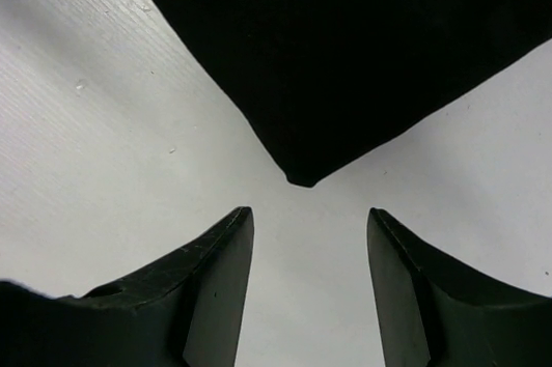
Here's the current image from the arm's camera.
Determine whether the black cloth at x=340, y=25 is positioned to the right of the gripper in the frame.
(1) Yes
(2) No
(1)
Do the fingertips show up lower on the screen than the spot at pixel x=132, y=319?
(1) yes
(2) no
(2)
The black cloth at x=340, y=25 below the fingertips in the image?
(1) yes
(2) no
(2)
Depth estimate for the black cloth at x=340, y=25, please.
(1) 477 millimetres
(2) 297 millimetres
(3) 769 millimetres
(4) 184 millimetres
(4)
